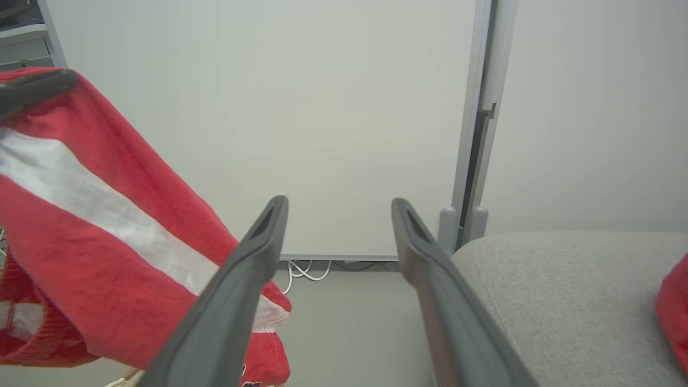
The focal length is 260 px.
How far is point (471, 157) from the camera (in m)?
0.64
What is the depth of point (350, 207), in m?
0.72
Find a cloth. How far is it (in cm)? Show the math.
Pixel: (120, 242)
Opposite edges: (118, 112), (118, 360)
Apparent size = 360 - 112 = 248 px
Real size ≈ 15.2 cm
Depth = focal length * real size / apparent size = 260 * 15.2 / 248 = 15.9 cm
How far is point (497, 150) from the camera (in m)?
0.62
